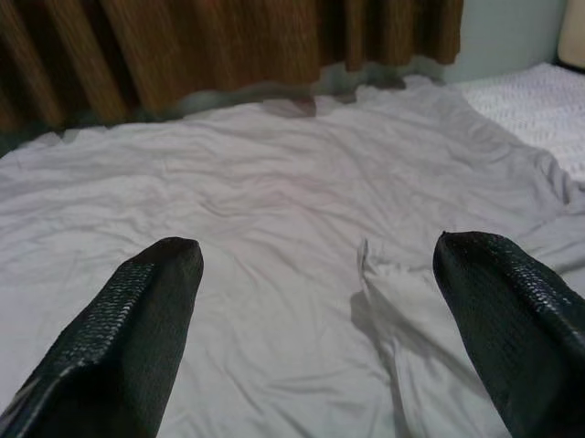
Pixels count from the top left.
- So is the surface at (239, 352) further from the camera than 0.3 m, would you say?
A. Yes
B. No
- A
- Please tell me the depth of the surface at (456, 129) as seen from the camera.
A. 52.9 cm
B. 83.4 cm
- B
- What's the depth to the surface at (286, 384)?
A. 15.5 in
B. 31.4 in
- A
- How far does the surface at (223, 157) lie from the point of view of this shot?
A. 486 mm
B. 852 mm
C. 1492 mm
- B
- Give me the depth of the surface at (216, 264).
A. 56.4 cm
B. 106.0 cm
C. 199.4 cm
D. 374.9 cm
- A
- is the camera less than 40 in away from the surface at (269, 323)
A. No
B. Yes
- B
